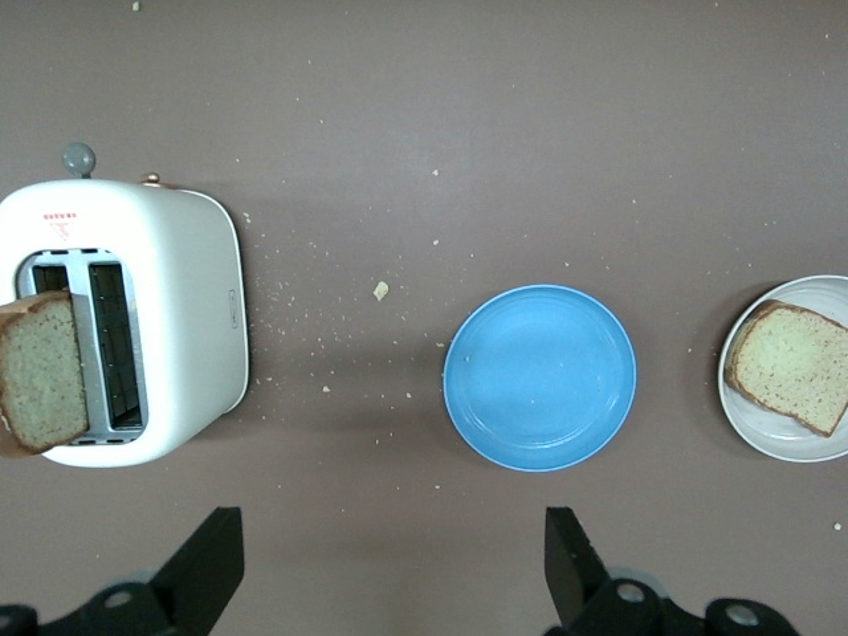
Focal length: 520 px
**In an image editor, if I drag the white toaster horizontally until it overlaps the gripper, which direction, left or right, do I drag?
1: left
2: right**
2: right

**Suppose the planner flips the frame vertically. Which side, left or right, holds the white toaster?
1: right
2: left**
2: left

